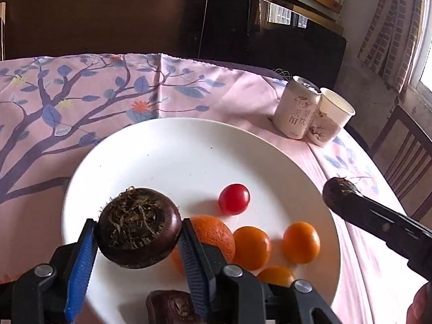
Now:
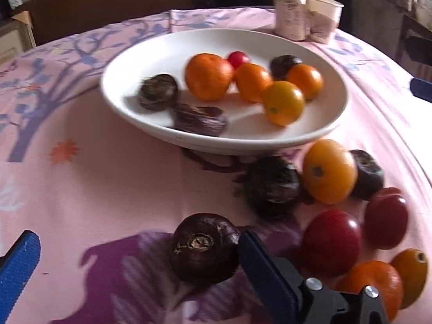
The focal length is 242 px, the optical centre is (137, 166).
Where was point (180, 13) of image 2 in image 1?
[169, 61]
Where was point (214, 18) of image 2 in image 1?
[208, 82]
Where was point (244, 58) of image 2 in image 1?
[243, 194]
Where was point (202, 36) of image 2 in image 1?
[197, 132]
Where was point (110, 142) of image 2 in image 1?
hidden
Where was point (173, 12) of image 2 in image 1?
[162, 59]
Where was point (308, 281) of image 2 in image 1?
on the gripper
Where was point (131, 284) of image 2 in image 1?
out of view
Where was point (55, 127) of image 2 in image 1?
out of view
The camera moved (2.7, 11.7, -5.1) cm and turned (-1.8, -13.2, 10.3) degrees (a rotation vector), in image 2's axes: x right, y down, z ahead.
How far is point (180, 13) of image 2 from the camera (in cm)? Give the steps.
Match in image 1: (169, 61)
Lens distortion: too large to triangulate
Estimated depth ~ 47.9 cm
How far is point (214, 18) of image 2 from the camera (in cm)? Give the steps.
Match in image 1: (208, 82)
Lens distortion: too large to triangulate
Estimated depth ~ 42.6 cm
